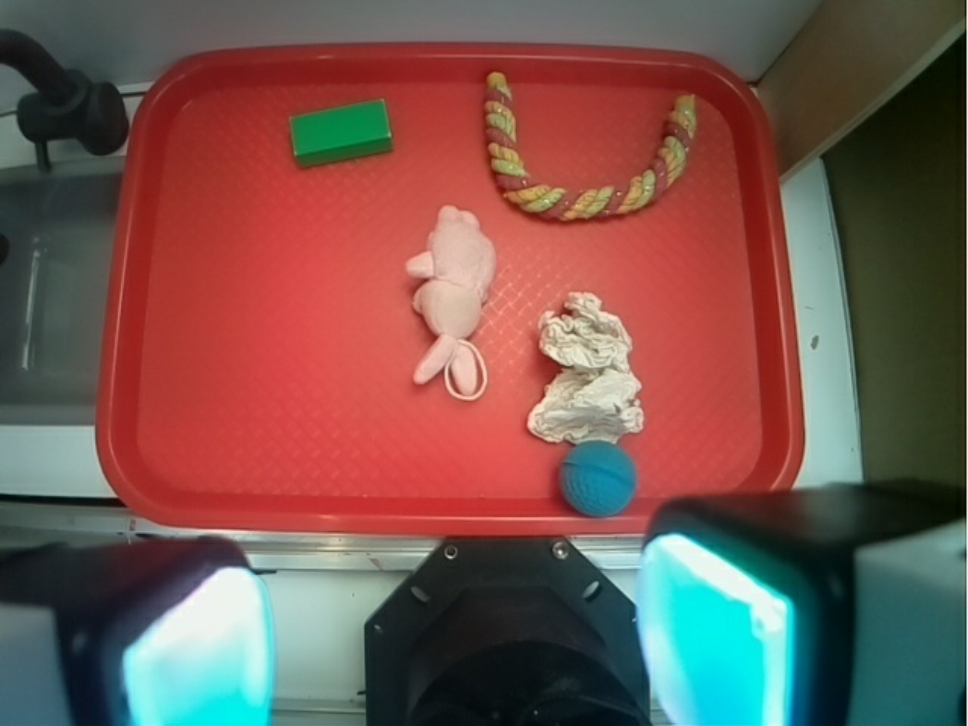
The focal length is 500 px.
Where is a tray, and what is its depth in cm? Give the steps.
Location: (229, 378)
Edge pixels: (109, 290), (790, 290)
Size in the image = 790 - 109 = 681 px
Actual size ≈ 40.7 cm
Distance from the camera = focal length × actual size / size in the image = 500 × 40.7 / 681 = 29.9 cm
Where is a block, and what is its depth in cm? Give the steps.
Location: (339, 130)
Edge pixels: (293, 143), (389, 124)
Size in the image = √((389 - 293)² + (143 - 124)²) = 98 px
Actual size ≈ 6.0 cm
Distance from the camera = focal length × actual size / size in the image = 500 × 6.0 / 98 = 30.6 cm
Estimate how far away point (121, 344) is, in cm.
28.0
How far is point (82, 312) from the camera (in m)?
0.294
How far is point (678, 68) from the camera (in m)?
0.310
